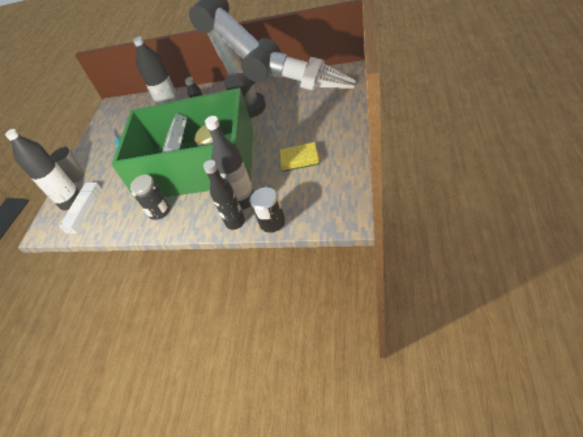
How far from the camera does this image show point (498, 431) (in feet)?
4.82

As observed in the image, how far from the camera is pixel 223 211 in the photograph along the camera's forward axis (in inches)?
42.97

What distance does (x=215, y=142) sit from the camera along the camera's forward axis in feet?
3.36

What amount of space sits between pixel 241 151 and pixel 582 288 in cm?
140.8

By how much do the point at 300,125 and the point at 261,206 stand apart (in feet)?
1.47

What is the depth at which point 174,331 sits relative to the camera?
1862mm

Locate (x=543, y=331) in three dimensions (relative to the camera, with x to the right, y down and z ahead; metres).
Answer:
(0.896, 0.407, 1.639)

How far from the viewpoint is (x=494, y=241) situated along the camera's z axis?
1892mm

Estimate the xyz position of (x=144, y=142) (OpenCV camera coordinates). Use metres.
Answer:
(-0.509, -0.261, 1.367)

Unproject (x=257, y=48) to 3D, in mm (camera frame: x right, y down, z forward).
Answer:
(-103, -491, 1182)

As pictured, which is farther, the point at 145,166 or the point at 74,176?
the point at 74,176

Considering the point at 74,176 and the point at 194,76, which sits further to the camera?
the point at 194,76

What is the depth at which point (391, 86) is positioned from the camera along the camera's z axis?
2.66 metres

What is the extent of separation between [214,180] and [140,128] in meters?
0.51

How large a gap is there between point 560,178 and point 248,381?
1655 millimetres

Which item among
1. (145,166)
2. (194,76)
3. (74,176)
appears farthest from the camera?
(194,76)

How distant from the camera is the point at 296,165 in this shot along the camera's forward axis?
1.24m

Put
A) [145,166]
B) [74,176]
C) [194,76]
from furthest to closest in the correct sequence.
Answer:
[194,76] → [74,176] → [145,166]

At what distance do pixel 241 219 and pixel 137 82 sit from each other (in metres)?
0.92

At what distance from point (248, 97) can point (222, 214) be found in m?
0.51

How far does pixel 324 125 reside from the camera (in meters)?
1.36

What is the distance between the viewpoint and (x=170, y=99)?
4.848ft
